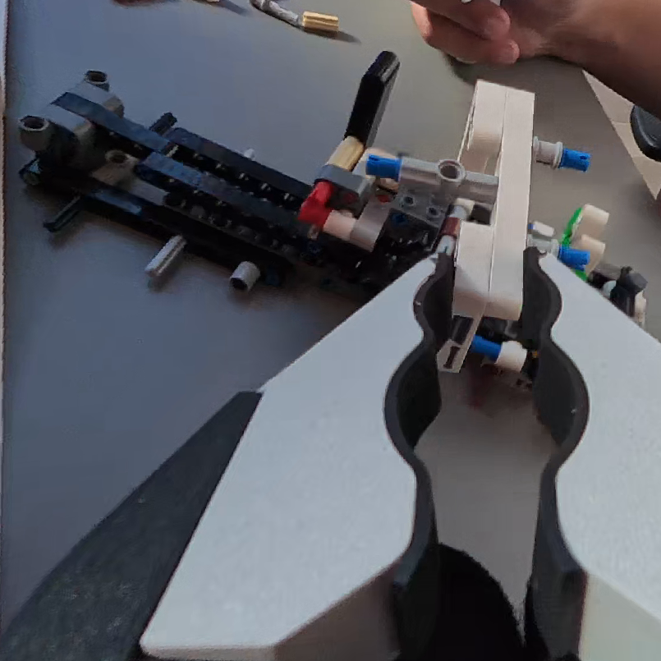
the grey table at <151, 346> z distance from camera:
0.215 m
pixel <291, 203> or pixel <26, 440> in front:
pixel <26, 440>
sensor-to-pixel <573, 130> distance:
0.340 m
farther from viewpoint pixel <465, 266> vs pixel <492, 381>:
pixel <492, 381>
